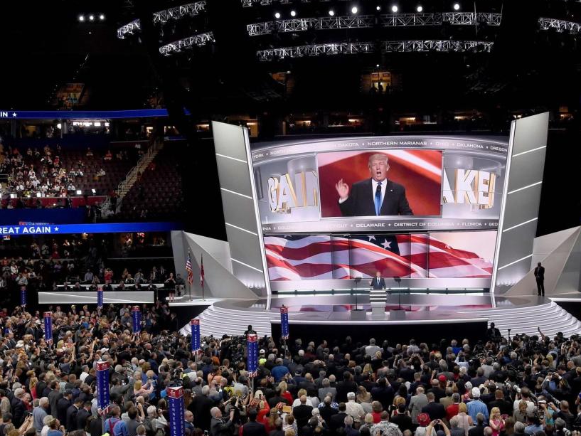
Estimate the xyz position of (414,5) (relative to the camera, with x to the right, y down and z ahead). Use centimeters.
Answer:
(551, -944, 2966)

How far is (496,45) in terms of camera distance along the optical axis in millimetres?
23519

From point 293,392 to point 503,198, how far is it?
18.7 meters

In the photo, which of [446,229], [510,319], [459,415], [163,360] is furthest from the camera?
[446,229]

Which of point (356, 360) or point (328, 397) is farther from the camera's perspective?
point (356, 360)

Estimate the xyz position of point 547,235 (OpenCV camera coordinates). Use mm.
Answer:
(11135, 759, 28119)

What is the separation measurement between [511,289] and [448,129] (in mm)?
7497

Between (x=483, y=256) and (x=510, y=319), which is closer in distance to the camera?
(x=510, y=319)

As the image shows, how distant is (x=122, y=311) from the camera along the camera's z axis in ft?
78.6

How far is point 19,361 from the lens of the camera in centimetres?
1457

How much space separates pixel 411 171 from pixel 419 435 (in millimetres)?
20052

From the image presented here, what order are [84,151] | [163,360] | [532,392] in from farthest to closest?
[84,151], [163,360], [532,392]

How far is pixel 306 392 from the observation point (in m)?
11.4

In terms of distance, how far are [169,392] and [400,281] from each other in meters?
21.3

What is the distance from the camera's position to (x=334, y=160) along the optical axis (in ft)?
94.1

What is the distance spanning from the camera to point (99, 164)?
40891 mm

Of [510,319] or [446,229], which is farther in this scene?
[446,229]

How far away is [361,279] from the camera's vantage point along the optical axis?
1142 inches

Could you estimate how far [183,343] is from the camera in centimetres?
1801

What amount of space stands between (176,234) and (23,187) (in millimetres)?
11661

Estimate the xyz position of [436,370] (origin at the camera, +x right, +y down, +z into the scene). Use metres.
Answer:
(2.93, 3.06, 13.05)

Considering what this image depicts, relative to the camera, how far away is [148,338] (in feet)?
60.3

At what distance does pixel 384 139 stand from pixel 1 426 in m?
20.9
